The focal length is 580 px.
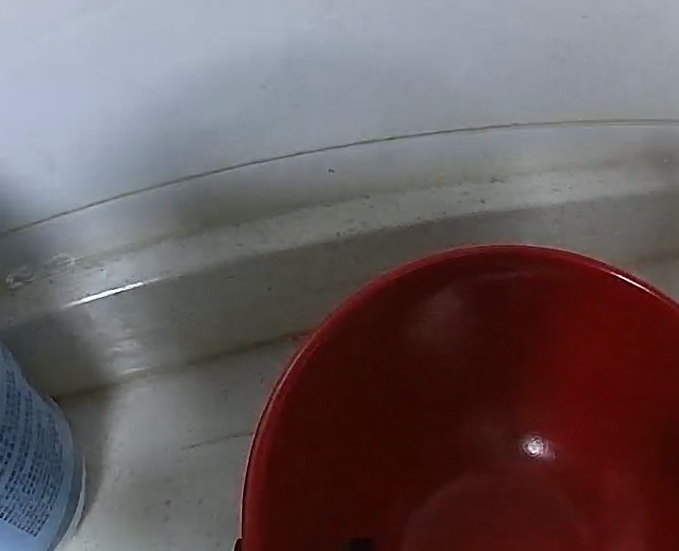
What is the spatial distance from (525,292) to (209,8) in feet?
0.32

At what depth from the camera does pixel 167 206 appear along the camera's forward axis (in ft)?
0.49

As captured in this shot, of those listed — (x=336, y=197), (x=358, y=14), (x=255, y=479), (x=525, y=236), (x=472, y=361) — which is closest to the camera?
(x=255, y=479)

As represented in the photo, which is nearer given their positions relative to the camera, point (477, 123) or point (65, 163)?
point (65, 163)

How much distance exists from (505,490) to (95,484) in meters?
0.12

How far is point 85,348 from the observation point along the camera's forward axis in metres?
0.16

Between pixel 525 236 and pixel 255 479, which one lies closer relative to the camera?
pixel 255 479

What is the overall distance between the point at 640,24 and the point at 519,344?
103 mm

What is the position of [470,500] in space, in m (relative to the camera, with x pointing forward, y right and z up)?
(0.146, 0.036, -0.060)

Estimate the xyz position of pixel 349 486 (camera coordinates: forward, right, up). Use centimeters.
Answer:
(12.8, 0.3, -4.9)

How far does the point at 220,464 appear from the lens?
0.16 meters

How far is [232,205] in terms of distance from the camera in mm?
156

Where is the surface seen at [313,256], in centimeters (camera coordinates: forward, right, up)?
(16.7, -0.7, 0.6)

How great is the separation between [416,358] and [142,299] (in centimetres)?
7.7

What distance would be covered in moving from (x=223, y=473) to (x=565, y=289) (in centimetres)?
10.9

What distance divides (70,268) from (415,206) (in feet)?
0.33

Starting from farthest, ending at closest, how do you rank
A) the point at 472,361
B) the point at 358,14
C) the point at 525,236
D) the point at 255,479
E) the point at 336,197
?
1. the point at 525,236
2. the point at 336,197
3. the point at 472,361
4. the point at 358,14
5. the point at 255,479

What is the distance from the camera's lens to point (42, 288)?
0.15 meters

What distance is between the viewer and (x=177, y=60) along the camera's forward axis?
119 millimetres

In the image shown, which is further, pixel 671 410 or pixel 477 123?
pixel 477 123

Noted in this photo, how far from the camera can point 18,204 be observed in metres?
0.13

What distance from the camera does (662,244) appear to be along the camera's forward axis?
213 millimetres

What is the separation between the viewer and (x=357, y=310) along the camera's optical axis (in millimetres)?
122
